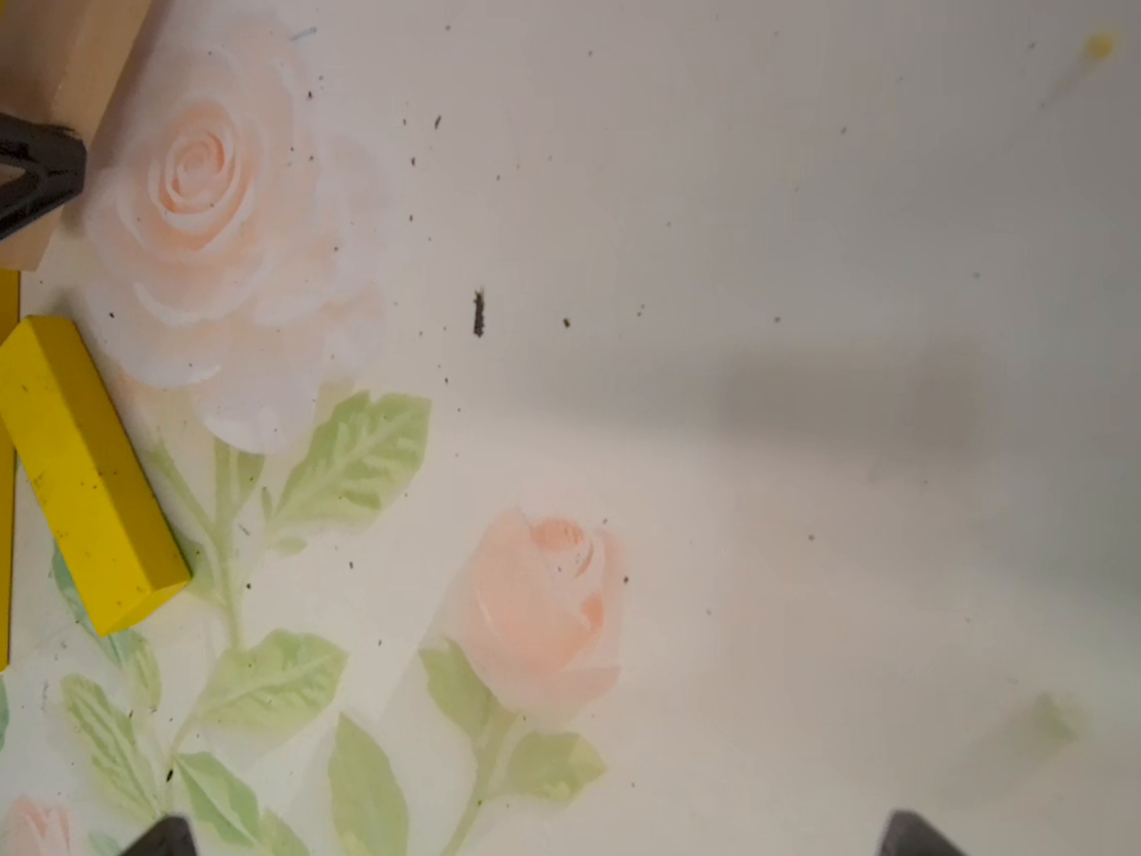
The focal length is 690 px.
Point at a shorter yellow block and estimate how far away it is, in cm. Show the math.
Position in the image: (110, 527)
Edge pixels: (17, 327), (148, 614)
Apparent size = √((148 − 17)² + (614 − 327)²) = 315 px
Real size ≈ 9.4 cm
Distance from the camera = focal length × real size / apparent size = 690 × 9.4 / 315 = 20.6 cm
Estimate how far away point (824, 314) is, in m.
0.14
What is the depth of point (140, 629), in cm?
22.8
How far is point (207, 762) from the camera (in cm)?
22.1
